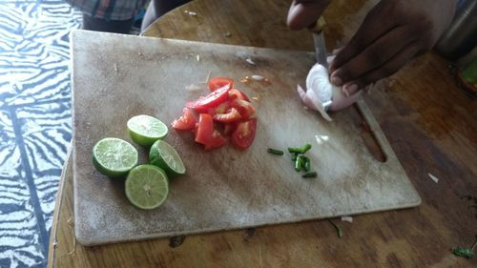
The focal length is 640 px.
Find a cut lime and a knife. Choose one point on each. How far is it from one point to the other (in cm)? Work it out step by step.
Cut lime: pixel (114, 156), depth: about 62.6 cm
Knife: pixel (320, 41), depth: about 81.7 cm
Difference across the image: about 26.6 cm
Depth difference = 81.7 - 62.6 = 19.1 cm
Straight-line distance = sqrt(difference across the image^2 + depth difference^2) = sqrt(26.6^2 + 19.1^2) = 32.7 cm
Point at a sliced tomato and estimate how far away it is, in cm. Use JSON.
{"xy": [210, 99], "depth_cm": 72.0}
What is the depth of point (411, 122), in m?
0.828
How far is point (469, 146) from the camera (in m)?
0.826
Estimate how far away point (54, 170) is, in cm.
93.9
